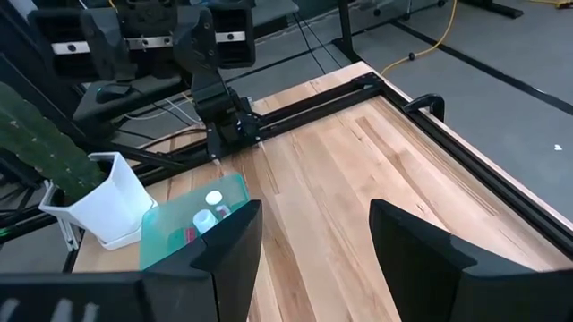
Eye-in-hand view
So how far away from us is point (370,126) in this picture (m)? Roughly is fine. 0.61m
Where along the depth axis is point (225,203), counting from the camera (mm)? 508mm
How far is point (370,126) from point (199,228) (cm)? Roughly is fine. 39cm
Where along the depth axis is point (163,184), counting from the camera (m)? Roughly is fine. 0.64m
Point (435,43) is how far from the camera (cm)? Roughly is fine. 239cm
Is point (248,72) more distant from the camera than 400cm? no
